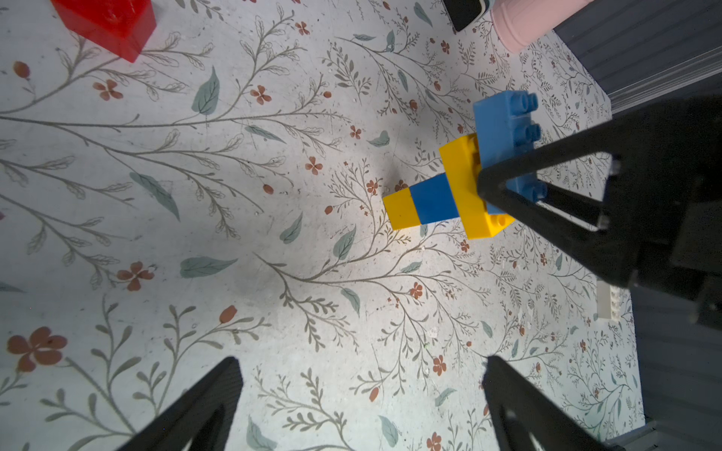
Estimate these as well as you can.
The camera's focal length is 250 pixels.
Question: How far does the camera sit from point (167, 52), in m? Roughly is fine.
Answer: 0.17 metres

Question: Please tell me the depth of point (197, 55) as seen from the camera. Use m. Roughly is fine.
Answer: 0.18 metres

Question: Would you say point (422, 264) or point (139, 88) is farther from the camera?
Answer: point (422, 264)

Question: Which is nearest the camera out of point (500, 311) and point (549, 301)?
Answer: point (500, 311)

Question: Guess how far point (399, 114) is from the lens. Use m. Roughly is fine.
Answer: 0.27 metres

